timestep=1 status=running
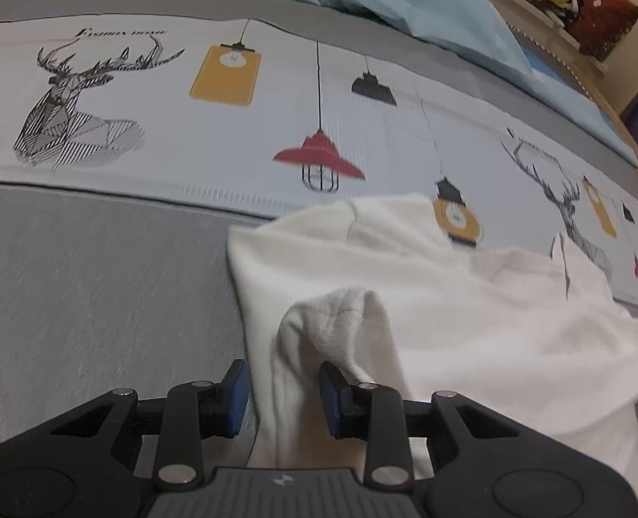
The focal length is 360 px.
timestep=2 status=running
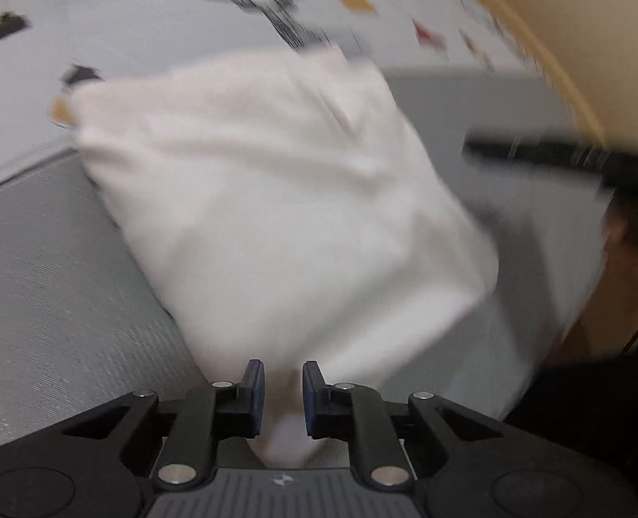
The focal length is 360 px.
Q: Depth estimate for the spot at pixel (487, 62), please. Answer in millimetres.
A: 512 mm.
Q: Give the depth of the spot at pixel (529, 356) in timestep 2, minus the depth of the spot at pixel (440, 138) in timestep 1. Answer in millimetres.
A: -89 mm.
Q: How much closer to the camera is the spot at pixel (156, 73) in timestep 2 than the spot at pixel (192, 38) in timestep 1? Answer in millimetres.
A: 105 mm.
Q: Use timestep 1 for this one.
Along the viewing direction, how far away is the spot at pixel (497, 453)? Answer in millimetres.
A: 62 mm.
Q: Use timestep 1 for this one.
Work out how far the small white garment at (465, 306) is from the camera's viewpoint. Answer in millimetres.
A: 237 mm.
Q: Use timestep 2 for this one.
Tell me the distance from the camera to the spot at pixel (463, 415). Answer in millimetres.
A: 81 mm.
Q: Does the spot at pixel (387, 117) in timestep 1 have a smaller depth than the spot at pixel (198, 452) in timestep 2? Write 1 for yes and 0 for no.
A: 0
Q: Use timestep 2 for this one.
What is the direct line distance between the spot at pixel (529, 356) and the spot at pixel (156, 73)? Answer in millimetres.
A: 421 mm.
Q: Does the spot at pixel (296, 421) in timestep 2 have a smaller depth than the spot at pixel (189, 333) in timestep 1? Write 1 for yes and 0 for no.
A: 1
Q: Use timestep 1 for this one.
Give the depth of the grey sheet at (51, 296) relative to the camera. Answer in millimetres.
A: 179 mm.
